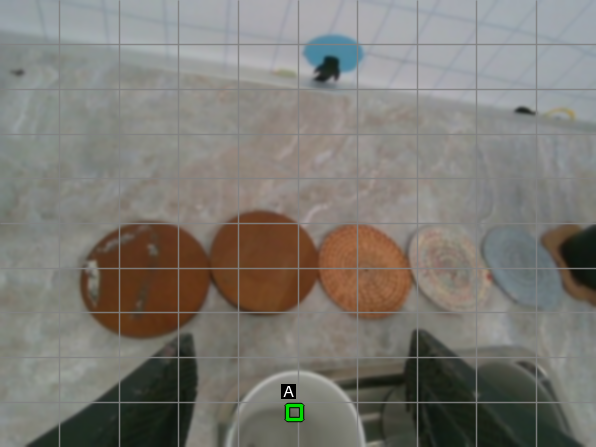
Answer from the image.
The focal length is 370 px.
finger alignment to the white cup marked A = 0.1 inches left; 7.9 inches down
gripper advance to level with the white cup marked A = 4.9 inches
